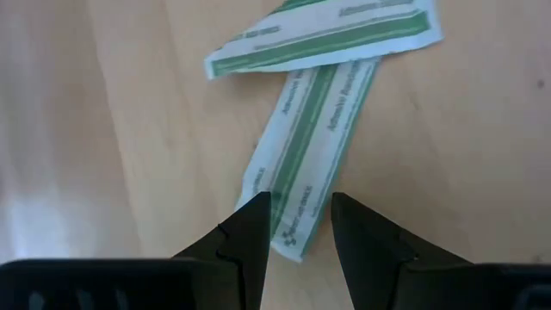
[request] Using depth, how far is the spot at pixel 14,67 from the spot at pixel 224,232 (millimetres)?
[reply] 193 mm.
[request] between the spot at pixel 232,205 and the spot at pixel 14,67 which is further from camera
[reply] The spot at pixel 14,67.
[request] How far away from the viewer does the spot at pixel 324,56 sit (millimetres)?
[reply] 107 mm.
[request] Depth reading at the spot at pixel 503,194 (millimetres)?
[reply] 90 mm.
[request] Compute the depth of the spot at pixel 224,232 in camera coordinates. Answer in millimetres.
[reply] 71 mm.
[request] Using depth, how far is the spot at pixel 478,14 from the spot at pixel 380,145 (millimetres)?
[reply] 54 mm.
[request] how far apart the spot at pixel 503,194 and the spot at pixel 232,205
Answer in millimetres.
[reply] 99 mm.
